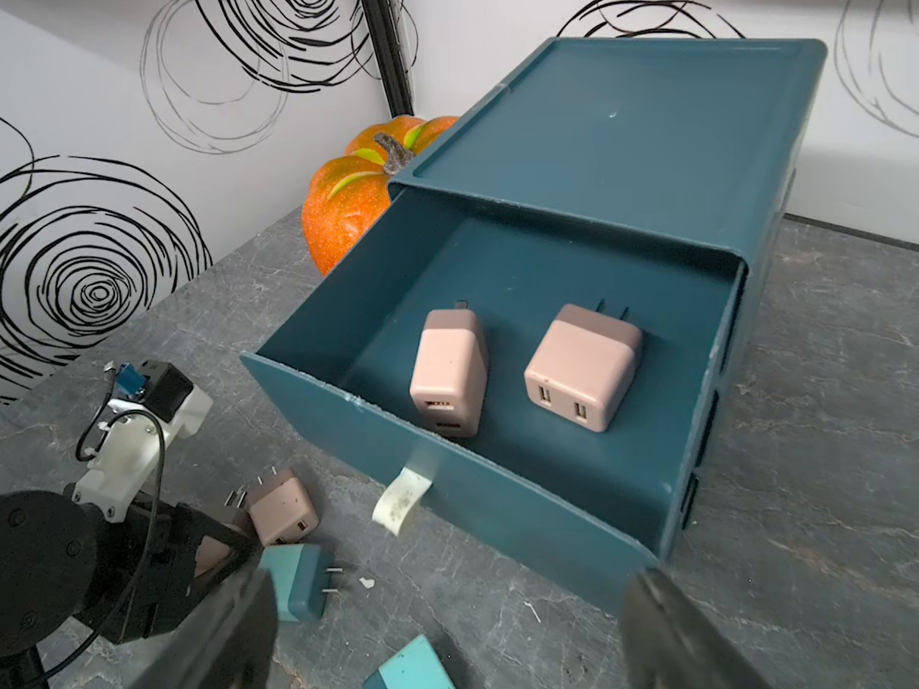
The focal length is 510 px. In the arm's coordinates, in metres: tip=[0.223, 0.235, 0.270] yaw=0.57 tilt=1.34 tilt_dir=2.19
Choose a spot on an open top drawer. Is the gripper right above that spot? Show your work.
Open top drawer: at (523, 505)
Going straight down, the gripper lands: below the picture
Error right in the picture ≈ 0.011 m
Error up in the picture ≈ 0.049 m
Picture right, in the arm's axes = (cos(yaw), sin(yaw)) = (cos(0.57), sin(0.57)) = (0.842, 0.540)
Picture up, in the arm's axes = (-sin(yaw), cos(yaw)) = (-0.540, 0.842)
Move = error right × picture right + error up × picture up = 0.011 × (0.842, 0.540) + 0.049 × (-0.540, 0.842) = (-0.017, 0.047) m
New position = tip + move = (0.223, 0.235) + (-0.017, 0.047) = (0.206, 0.282) m
Length of the move = √((-0.017)² + 0.047²) = 0.050 m
Lined up (within 0.02 m)? 0.050 ≥ 0.02, so no
